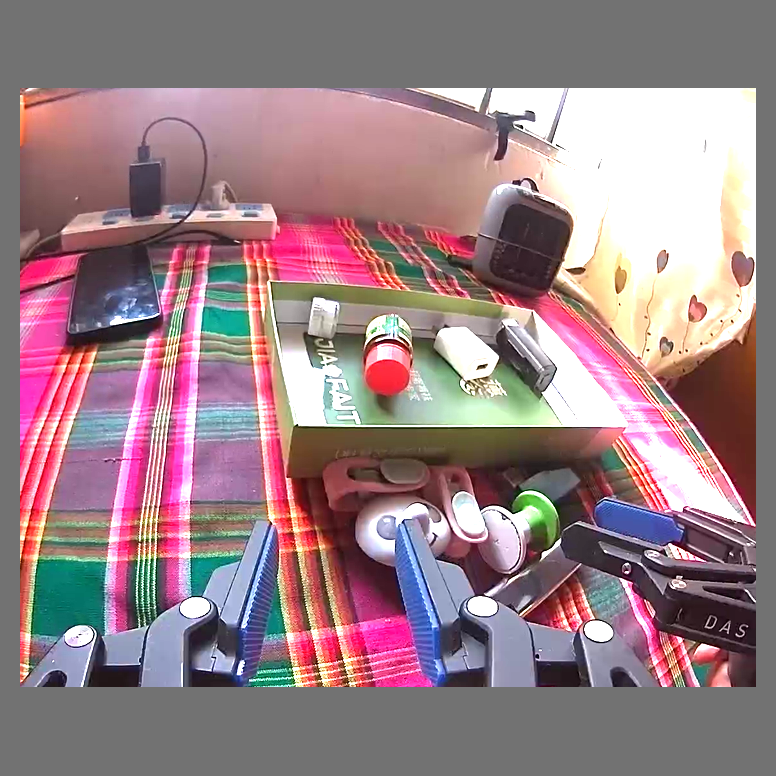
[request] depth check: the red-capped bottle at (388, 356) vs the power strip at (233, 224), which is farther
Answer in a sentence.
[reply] Comparing the power strip at (233, 224) and the red-capped bottle at (388, 356), the more distant object is the power strip.
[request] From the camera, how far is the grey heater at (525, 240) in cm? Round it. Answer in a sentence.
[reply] The distance between the camera and the grey heater at (525, 240) comes out to 44cm.
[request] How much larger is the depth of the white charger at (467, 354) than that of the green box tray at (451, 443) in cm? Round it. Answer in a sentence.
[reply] The white charger at (467, 354) is farther from the camera than the green box tray at (451, 443) by 9cm.
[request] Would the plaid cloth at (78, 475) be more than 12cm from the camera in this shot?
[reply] Yes.
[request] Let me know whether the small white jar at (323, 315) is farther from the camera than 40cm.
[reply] No.
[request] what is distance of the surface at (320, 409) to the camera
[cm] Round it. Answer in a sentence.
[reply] The depth of the surface at (320, 409) is 22cm.
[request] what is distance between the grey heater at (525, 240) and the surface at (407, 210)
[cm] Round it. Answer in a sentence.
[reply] From the grey heater at (525, 240) to the surface at (407, 210) it is 21cm.
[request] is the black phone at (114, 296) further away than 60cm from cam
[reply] No.
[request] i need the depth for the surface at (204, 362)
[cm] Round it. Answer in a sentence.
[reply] Measured from the camera, the surface at (204, 362) is 23cm away.
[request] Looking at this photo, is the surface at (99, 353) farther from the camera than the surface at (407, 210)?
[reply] No.
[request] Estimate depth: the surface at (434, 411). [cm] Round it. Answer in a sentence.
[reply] From the lens, the surface at (434, 411) is about 25cm away.
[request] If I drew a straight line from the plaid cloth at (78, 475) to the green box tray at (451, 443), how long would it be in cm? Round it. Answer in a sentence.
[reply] Taking depth into account, the plaid cloth at (78, 475) and the green box tray at (451, 443) are 19cm apart.
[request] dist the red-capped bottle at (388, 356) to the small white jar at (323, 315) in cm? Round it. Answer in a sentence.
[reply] In the real scene, the red-capped bottle at (388, 356) and the small white jar at (323, 315) are separated by 6cm, point to point.
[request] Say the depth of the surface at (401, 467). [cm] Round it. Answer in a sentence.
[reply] In this image, the depth of the surface at (401, 467) is roughly 19cm.
